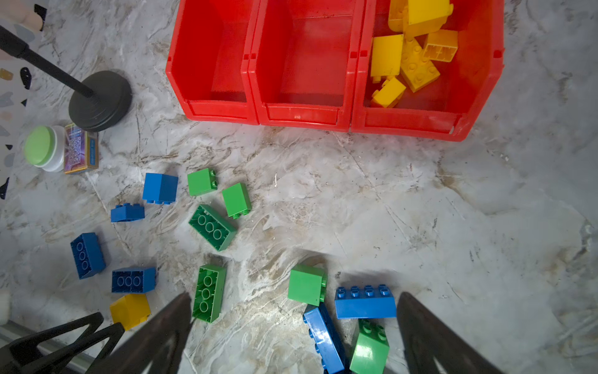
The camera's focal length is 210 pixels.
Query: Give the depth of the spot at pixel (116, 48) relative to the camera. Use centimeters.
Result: 41.7
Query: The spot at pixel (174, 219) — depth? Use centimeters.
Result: 34.0
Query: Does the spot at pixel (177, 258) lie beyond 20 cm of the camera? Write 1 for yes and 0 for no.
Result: 1
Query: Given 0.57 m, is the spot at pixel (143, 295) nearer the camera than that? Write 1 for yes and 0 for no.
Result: 1
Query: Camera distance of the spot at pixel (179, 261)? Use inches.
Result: 13.0
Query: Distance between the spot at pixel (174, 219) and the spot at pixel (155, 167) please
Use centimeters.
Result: 9.5
